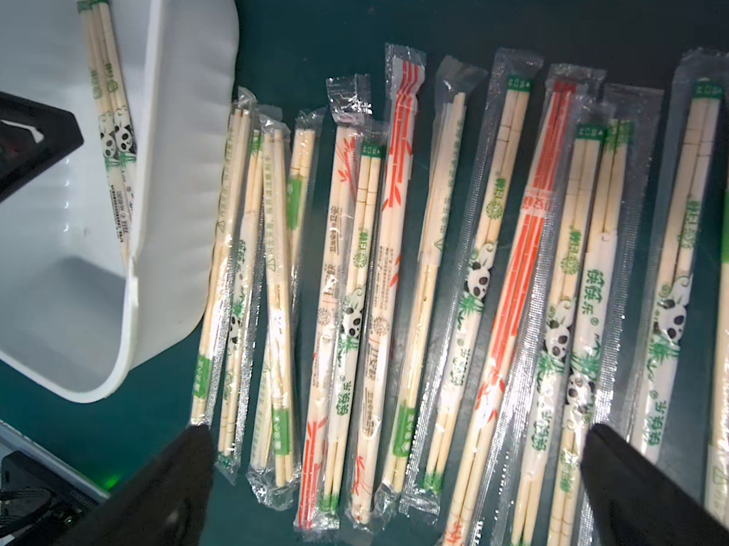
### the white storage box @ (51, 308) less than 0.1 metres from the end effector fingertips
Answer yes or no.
no

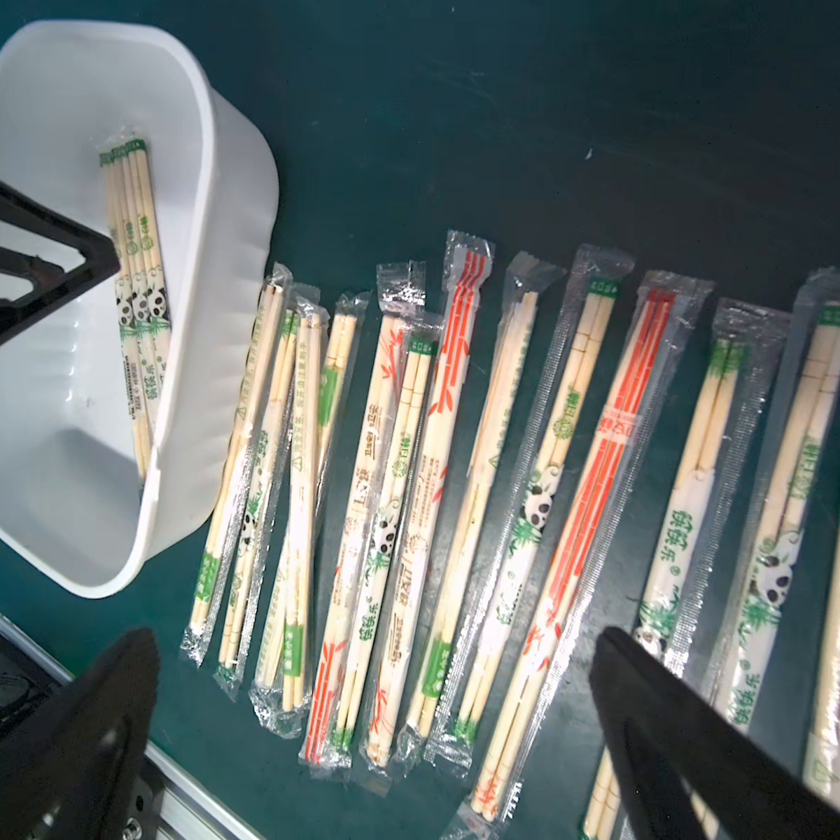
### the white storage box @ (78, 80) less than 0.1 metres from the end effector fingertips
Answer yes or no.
no

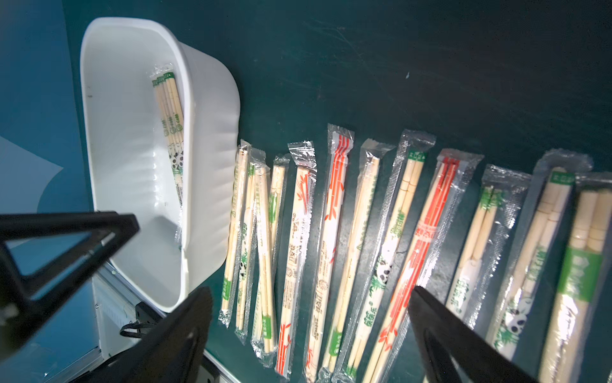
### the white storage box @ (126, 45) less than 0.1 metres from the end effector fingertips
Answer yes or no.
no

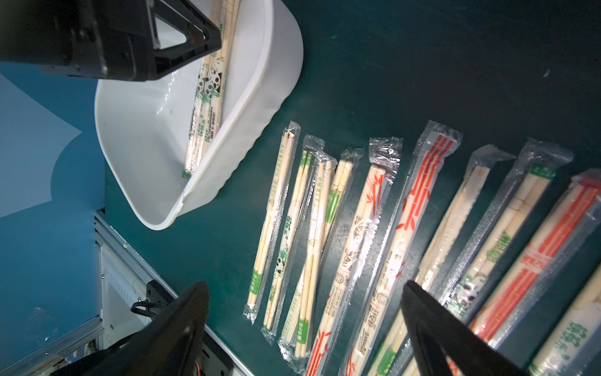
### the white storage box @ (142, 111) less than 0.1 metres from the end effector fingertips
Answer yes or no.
no

